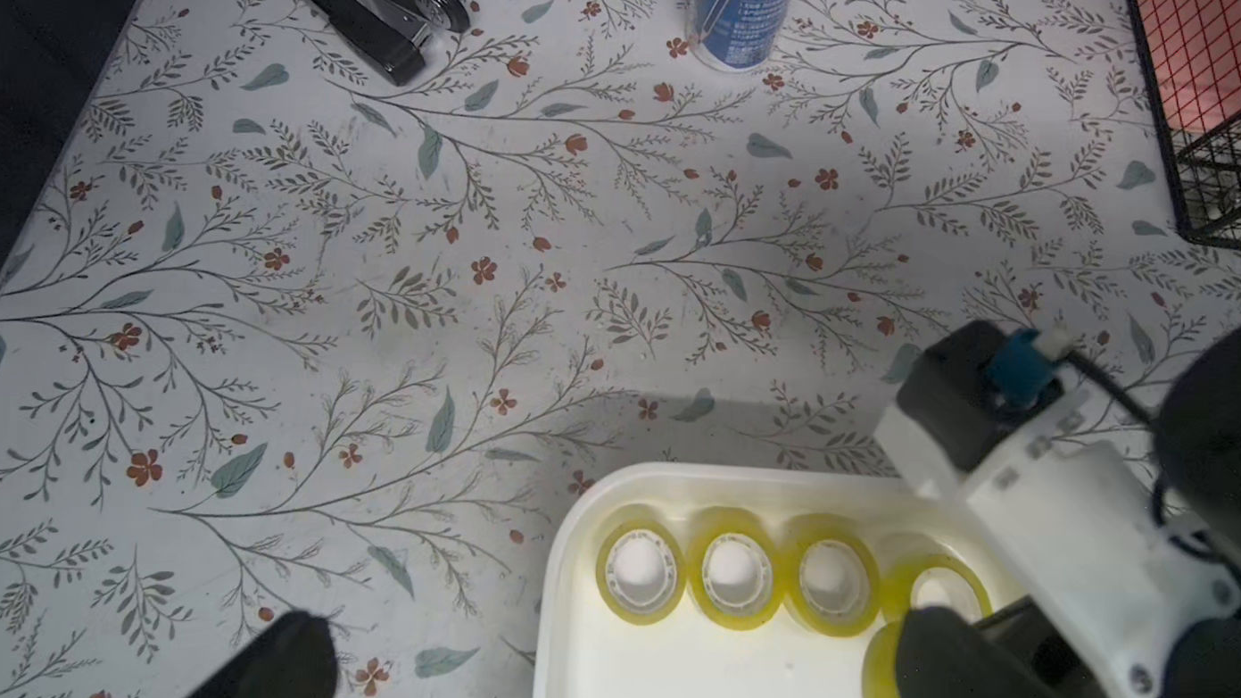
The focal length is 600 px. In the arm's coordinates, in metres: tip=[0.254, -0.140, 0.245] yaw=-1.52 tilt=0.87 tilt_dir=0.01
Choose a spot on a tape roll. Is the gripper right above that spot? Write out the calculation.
Tape roll: at (731, 551)
Spot straight below the gripper: (587, 592)
Error right in the picture ≈ 0.076 m
Error up in the picture ≈ 0.018 m
Picture right, in the arm's axes = (cos(yaw), sin(yaw)) = (cos(-1.52), sin(-1.52)) = (0.051, -0.999)
Picture up, in the arm's axes = (-sin(yaw), cos(yaw)) = (0.999, 0.051)
Move = error right × picture right + error up × picture up = 0.076 × (0.051, -0.999) + 0.018 × (0.999, 0.051) = (0.022, -0.075) m
New position = tip + move = (0.254, -0.140) + (0.022, -0.075) = (0.276, -0.215) m
Length of the move = √(0.022² + (-0.075)²) = 0.078 m
Lined up (within 0.02 m)? 0.078 ≥ 0.02, so no
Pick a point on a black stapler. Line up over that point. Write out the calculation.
Black stapler: at (380, 0)
Spot straight below the gripper: (587, 592)
Error right in the picture ≈ -0.147 m
Error up in the picture ≈ 0.354 m
Picture right, in the arm's axes = (cos(yaw), sin(yaw)) = (cos(-1.52), sin(-1.52)) = (0.051, -0.999)
Picture up, in the arm's axes = (-sin(yaw), cos(yaw)) = (0.999, 0.051)
Move = error right × picture right + error up × picture up = -0.147 × (0.051, -0.999) + 0.354 × (0.999, 0.051) = (0.346, 0.165) m
New position = tip + move = (0.254, -0.140) + (0.346, 0.165) = (0.600, 0.025) m
Length of the move = √(0.346² + 0.165²) = 0.383 m
Lined up to begin with (within 0.02 m)? 0.383 ≥ 0.02, so no
